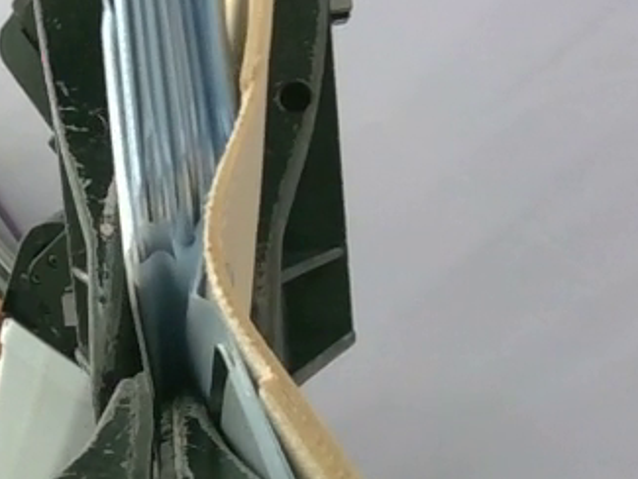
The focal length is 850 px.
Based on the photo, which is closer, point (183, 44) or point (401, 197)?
point (183, 44)

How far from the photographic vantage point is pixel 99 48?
0.204m

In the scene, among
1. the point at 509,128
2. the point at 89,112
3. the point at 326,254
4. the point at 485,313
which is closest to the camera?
the point at 89,112

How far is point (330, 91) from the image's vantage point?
223mm

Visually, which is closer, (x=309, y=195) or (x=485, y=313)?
(x=309, y=195)

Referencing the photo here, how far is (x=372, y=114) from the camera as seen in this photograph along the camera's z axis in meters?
0.643

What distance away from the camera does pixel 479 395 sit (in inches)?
27.28

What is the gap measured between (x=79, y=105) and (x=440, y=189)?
1.552 ft

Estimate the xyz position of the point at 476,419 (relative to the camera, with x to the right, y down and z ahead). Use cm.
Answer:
(12.2, 14.4, 70.0)

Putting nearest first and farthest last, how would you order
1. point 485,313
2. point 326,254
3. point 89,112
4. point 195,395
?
1. point 195,395
2. point 89,112
3. point 326,254
4. point 485,313

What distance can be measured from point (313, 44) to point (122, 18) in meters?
0.076

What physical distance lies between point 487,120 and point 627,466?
0.286m

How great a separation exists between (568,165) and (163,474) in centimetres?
56.4

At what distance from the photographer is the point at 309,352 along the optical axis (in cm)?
21.1

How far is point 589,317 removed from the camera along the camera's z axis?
25.79 inches

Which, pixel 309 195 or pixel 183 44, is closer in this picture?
pixel 183 44

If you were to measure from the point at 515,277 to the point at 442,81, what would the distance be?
0.504 ft

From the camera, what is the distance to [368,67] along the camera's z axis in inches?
24.92

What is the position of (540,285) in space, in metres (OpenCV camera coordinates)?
(0.158, 0.035, 0.656)

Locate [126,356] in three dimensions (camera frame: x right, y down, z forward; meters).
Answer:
(-0.036, 0.022, 0.153)

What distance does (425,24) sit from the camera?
0.616 metres

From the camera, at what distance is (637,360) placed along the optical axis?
0.657 metres

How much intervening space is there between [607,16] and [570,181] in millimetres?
109
